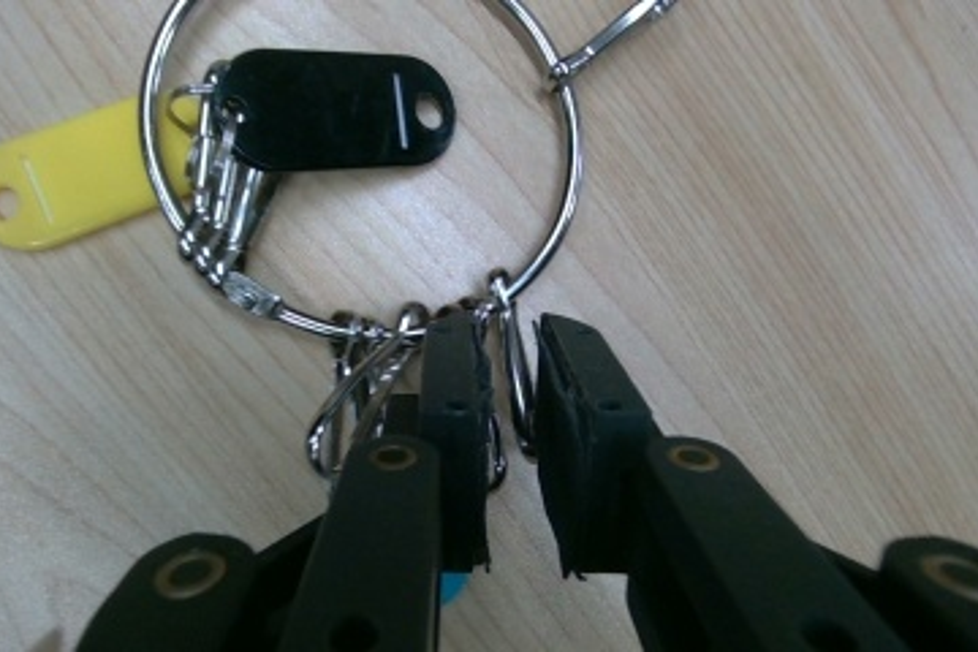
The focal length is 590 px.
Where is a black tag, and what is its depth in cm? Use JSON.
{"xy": [335, 107], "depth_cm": 11.4}
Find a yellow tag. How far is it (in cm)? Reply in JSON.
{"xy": [58, 183], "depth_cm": 11.2}
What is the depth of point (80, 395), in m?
0.11
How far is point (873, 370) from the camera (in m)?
0.14
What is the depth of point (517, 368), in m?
0.10
